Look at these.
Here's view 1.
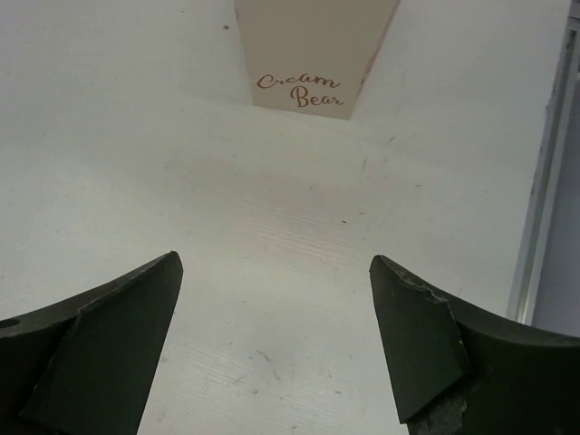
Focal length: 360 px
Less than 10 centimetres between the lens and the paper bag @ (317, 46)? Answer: No
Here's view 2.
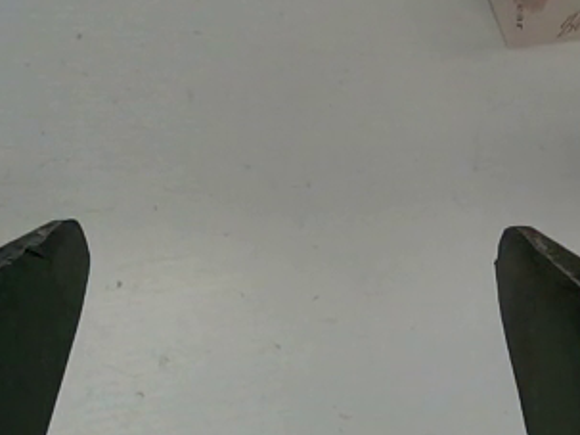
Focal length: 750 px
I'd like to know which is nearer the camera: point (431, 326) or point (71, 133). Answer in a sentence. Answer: Of point (431, 326) and point (71, 133), the camera is closer to point (71, 133).
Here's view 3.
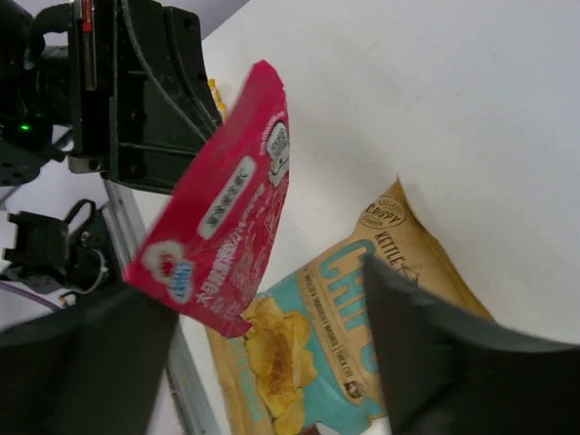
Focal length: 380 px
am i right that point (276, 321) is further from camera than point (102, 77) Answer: Yes
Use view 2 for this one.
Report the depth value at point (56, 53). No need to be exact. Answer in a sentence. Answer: Looking through the camera, point (56, 53) is about 41 centimetres away.
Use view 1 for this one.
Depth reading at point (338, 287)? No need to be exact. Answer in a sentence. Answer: Point (338, 287) appears at a camera distance of 37 centimetres.
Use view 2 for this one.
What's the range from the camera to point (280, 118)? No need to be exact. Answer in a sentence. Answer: From where the picture was taken, point (280, 118) is about 47 centimetres away.
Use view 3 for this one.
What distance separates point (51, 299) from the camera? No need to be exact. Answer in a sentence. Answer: Seen from the camera, point (51, 299) lies at a depth of 58 centimetres.
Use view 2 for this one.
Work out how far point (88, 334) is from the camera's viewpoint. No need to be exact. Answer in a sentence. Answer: Looking through the camera, point (88, 334) is about 38 centimetres away.
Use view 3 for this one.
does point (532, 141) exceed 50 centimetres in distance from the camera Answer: No
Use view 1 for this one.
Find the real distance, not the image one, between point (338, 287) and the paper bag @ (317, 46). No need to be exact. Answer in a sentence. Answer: The segment joining point (338, 287) and the paper bag @ (317, 46) has a length of 23 centimetres.
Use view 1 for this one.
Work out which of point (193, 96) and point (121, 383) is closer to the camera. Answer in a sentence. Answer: Between point (193, 96) and point (121, 383), the one closer to the camera is point (121, 383).
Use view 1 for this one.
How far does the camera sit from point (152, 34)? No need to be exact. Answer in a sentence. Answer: Judging by eye, point (152, 34) is 41 centimetres from the camera.
